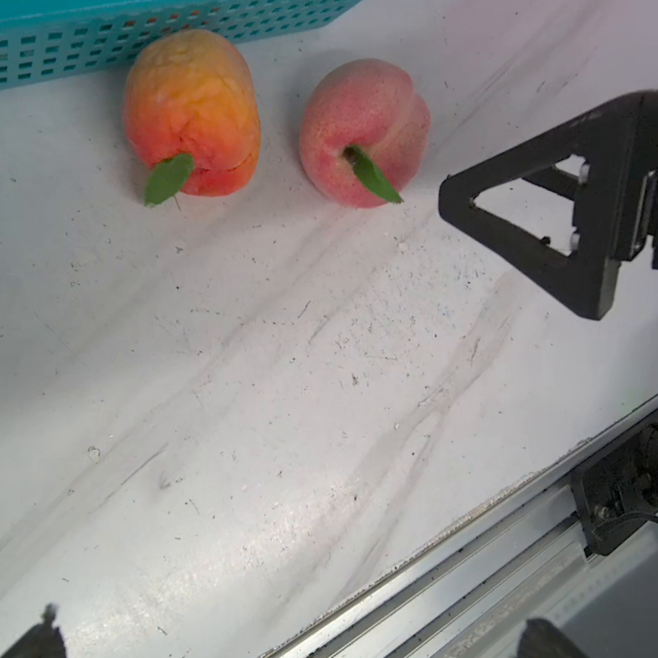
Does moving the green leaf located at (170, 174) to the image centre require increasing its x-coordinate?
Yes
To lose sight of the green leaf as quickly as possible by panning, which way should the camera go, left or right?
Right
